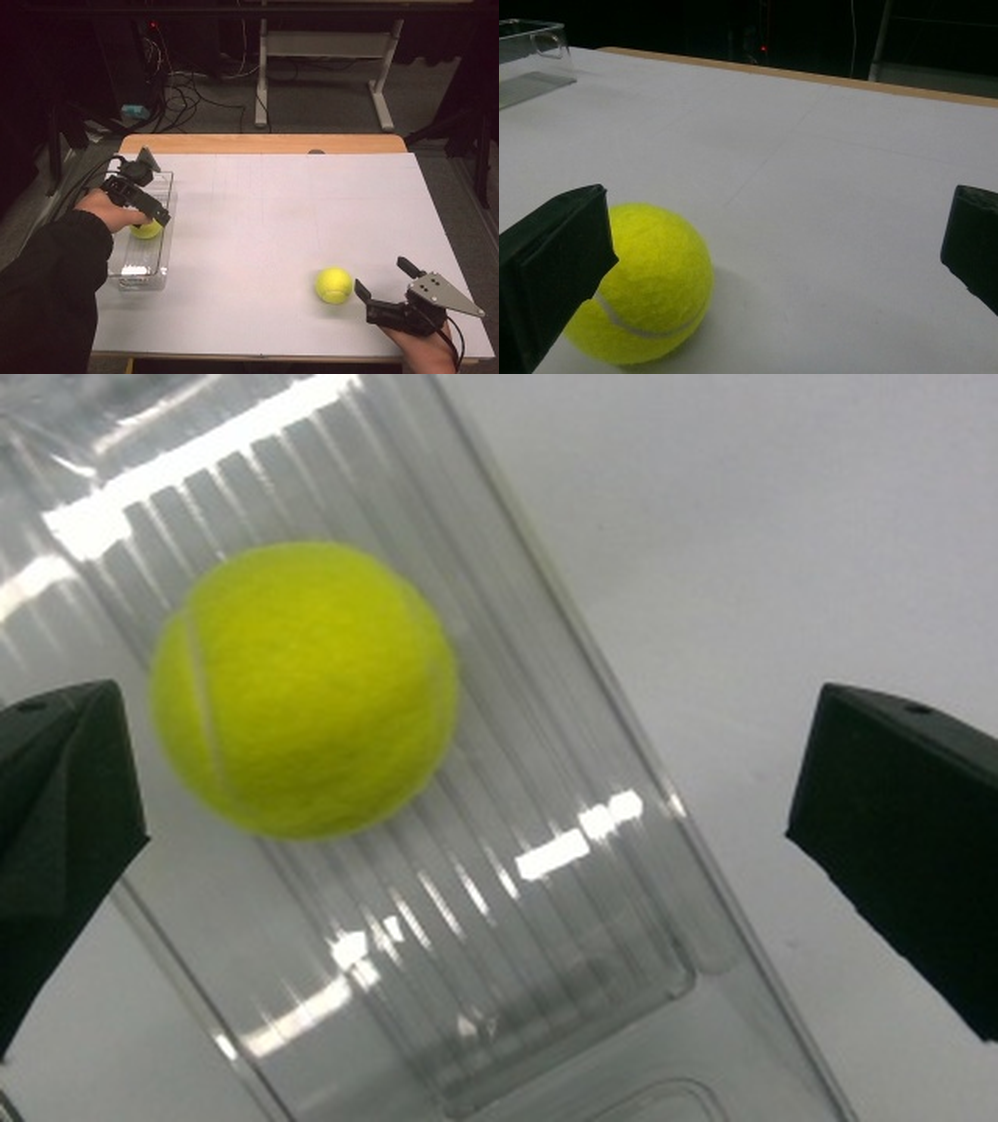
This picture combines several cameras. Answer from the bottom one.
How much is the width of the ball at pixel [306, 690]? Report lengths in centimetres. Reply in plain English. A grasp on the ball at pixel [306, 690] requires a jaw opening of about 6.0 cm.
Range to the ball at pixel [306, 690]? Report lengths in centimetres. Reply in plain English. The estimated depth of the ball at pixel [306, 690] from the camera is 11.9 cm.
